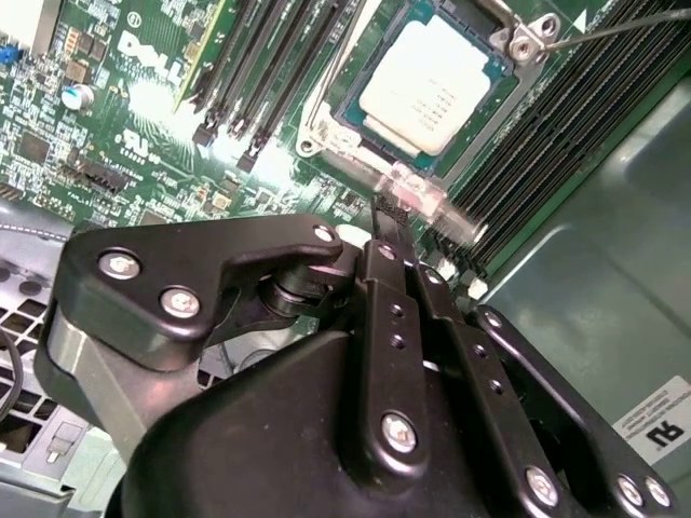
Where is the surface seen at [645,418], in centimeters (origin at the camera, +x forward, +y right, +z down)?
(13.2, 9.2, 4.9)

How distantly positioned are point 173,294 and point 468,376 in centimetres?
5.6

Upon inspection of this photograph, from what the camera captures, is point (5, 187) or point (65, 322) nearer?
point (65, 322)

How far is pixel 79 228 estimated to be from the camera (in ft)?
0.672

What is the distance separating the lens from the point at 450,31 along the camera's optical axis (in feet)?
0.535

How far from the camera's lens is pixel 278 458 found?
0.189 ft

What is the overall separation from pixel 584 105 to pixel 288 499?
194 mm

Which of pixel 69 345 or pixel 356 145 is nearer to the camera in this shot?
pixel 69 345

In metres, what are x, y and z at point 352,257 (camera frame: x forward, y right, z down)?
(0.121, 0.002, 0.000)

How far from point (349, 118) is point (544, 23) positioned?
85mm

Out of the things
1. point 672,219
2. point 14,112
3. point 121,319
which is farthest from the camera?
point 14,112

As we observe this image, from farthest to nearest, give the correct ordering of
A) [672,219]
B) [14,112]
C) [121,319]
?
[14,112]
[672,219]
[121,319]

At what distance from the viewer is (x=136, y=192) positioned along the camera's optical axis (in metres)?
0.201

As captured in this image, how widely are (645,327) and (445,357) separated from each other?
0.096 m

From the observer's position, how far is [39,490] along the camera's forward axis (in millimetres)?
184

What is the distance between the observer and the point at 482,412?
0.076 metres

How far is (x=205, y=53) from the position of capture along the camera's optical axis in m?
0.148

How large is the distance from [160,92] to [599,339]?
0.199 m

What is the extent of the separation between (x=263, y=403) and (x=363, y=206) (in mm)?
151

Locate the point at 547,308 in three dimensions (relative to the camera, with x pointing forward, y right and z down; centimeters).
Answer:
(18.9, 8.9, 2.2)

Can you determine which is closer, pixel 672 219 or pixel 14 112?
pixel 672 219

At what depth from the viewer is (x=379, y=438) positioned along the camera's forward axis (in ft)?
0.197

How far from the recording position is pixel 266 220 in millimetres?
105
